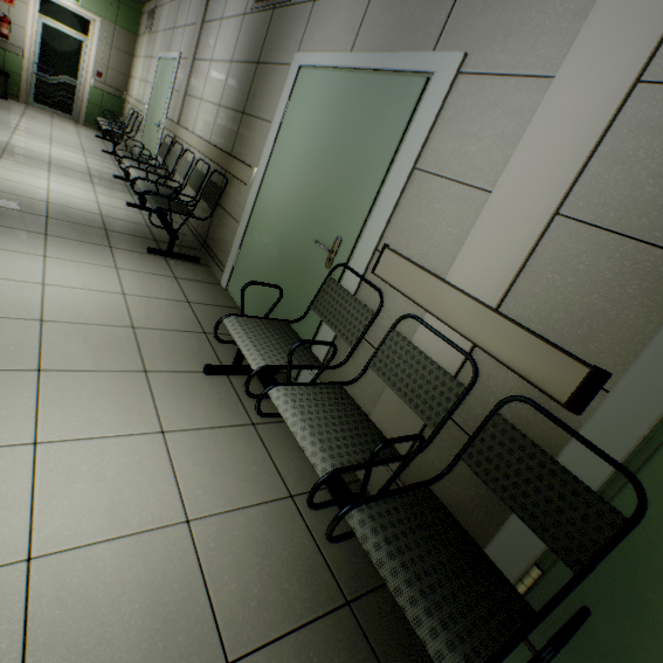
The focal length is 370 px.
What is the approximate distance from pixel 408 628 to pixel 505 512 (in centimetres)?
59

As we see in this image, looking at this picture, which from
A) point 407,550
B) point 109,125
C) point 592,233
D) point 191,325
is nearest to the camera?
point 407,550

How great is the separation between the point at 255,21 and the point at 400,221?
3385 millimetres

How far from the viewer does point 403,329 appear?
202 centimetres

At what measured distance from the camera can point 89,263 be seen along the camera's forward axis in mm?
3079

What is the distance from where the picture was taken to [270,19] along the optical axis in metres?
3.55

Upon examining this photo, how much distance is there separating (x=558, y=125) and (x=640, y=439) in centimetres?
119

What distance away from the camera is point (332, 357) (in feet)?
6.45

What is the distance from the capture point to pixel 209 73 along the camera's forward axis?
15.7 feet

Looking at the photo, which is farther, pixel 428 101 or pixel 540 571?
pixel 428 101

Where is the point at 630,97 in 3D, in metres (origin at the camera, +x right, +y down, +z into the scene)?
(1.06, -0.83, 1.31)

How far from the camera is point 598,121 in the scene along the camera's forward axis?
136 cm

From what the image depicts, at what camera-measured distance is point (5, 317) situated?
2.11m

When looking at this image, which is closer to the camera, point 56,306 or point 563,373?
point 563,373

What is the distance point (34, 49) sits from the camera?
28.2 feet

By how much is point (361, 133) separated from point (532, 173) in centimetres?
121

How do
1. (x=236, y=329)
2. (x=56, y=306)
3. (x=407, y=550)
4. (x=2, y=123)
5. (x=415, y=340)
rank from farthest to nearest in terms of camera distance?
1. (x=2, y=123)
2. (x=56, y=306)
3. (x=236, y=329)
4. (x=415, y=340)
5. (x=407, y=550)

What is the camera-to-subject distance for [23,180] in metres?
4.19

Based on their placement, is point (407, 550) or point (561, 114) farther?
point (561, 114)

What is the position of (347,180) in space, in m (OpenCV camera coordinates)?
(0.11, -1.00, 2.42)

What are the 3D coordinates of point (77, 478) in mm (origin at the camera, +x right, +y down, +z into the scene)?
(-1002, 578, 1486)

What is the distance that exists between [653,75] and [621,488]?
140cm

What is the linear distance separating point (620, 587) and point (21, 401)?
242cm
